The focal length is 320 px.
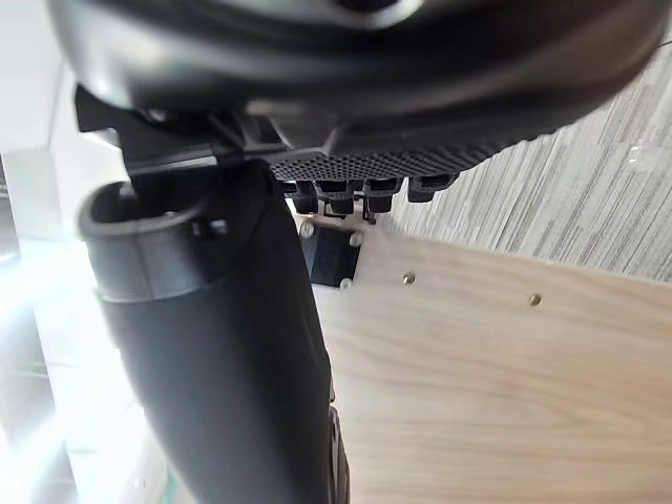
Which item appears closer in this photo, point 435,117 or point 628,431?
point 435,117

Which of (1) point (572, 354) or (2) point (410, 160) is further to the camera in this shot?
(1) point (572, 354)

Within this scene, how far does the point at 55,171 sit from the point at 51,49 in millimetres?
79

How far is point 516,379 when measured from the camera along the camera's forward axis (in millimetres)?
252

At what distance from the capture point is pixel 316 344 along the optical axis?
3.24 inches

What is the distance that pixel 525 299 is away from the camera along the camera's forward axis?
229 millimetres

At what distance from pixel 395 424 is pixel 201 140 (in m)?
0.269

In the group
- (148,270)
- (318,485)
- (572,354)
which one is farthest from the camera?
(572,354)

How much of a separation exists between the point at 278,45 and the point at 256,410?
0.207 feet

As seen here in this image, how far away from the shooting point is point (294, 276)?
71 millimetres

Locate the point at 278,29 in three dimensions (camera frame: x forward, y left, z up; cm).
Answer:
(4.1, 0.8, 2.9)

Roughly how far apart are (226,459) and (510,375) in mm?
249

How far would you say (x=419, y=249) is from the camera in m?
0.212

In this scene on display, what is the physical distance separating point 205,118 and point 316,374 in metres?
0.061

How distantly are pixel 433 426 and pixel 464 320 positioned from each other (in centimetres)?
10.0

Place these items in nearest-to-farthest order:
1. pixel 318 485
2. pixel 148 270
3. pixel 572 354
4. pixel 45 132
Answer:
pixel 148 270
pixel 318 485
pixel 45 132
pixel 572 354

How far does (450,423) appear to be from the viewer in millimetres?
263

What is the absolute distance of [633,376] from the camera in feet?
0.836

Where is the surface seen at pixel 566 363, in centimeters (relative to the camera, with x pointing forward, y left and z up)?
(24.9, -17.5, -8.5)

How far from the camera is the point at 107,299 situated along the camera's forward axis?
0.054 m

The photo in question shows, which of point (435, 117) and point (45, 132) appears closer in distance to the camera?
point (435, 117)

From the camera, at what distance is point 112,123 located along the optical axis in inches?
2.03

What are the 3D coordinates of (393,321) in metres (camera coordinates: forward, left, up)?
(0.229, -0.036, -0.048)
